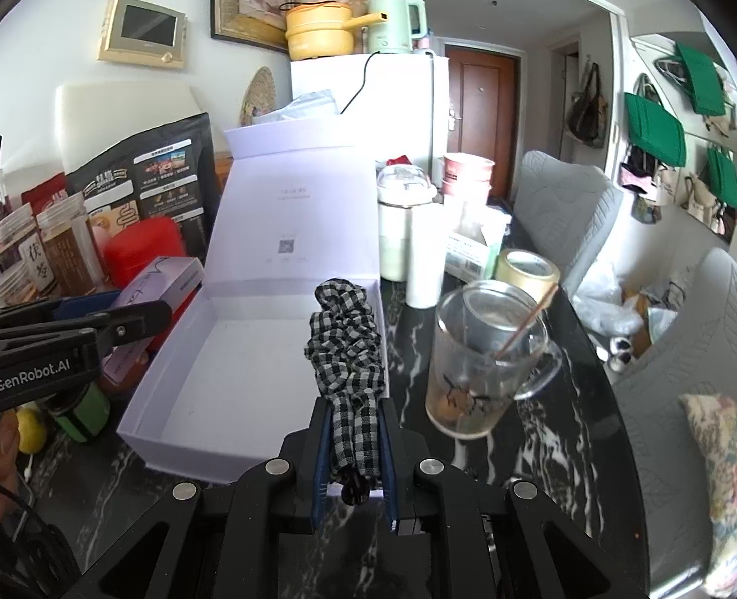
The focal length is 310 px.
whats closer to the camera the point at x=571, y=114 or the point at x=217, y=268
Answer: point at x=217, y=268
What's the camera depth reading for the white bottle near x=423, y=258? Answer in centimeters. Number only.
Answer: 37.4
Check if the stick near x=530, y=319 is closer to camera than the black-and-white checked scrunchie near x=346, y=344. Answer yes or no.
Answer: no
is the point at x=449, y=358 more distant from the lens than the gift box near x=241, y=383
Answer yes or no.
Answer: no
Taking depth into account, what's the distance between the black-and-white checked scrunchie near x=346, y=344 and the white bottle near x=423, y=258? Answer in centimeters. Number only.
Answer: 26.8
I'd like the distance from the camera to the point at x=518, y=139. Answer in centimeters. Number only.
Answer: 295.8
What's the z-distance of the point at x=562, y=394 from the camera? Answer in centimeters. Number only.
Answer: 28.2
